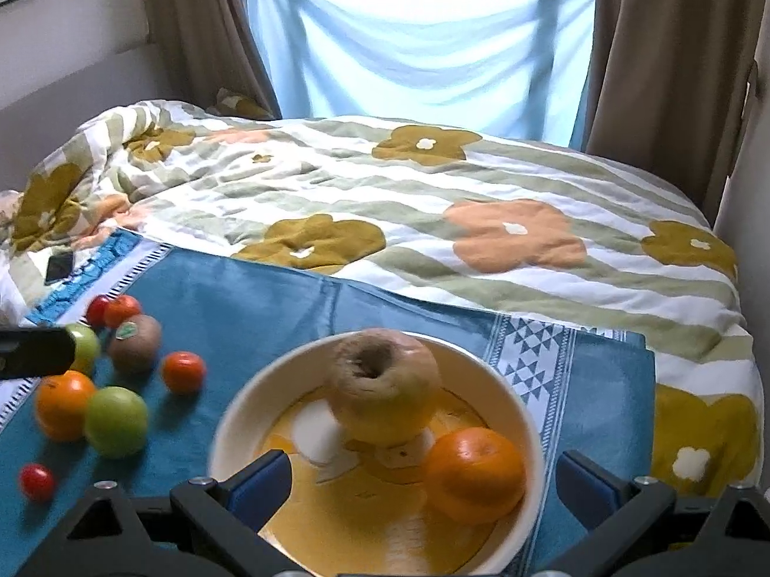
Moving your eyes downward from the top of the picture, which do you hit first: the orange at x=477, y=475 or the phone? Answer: The phone
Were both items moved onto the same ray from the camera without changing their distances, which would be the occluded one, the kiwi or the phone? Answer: The phone
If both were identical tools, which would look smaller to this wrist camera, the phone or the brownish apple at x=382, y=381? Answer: The phone
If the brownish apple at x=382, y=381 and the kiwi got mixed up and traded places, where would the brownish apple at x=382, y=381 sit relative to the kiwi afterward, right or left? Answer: Left
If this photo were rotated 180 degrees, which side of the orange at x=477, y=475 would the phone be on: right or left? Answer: Right
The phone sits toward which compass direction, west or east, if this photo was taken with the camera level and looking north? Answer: West
